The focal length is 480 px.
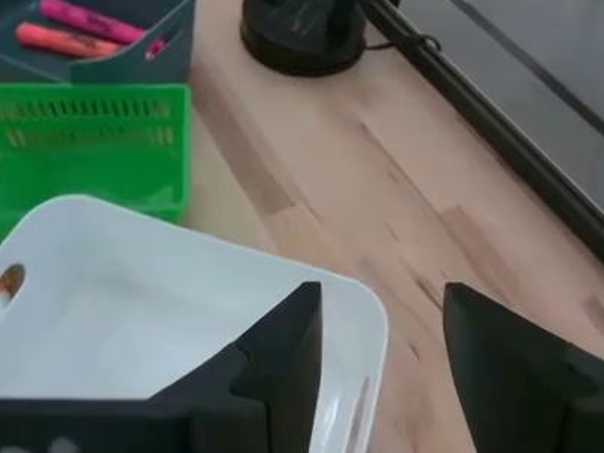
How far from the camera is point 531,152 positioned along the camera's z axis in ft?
1.327

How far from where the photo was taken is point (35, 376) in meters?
0.288

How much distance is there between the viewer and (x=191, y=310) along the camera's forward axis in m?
0.309

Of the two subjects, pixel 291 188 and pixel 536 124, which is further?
pixel 536 124

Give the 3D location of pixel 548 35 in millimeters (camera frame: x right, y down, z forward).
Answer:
(1115, -868, 2084)

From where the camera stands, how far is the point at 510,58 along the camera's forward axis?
2004 mm

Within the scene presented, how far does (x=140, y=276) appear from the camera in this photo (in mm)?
310

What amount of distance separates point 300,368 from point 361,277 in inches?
10.50

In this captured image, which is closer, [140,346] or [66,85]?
[140,346]

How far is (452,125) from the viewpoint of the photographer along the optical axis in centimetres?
43.5

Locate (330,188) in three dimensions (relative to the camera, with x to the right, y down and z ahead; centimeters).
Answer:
(2.3, -3.0, 38.2)

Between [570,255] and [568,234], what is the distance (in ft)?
0.067

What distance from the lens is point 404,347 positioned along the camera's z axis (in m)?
0.313

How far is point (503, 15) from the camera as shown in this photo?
7.007 feet

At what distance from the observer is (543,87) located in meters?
1.911

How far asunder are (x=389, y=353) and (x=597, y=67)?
2.209 m

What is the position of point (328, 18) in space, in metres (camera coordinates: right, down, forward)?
(0.026, -0.198, 0.453)

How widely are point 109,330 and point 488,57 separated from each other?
208.4 centimetres

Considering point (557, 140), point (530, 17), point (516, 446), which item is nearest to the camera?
point (516, 446)

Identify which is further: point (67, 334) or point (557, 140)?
point (557, 140)

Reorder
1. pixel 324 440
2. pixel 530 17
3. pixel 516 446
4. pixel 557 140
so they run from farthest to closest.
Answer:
pixel 530 17, pixel 557 140, pixel 324 440, pixel 516 446

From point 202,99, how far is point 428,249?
0.233 m

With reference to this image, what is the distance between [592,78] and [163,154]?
2.129 metres
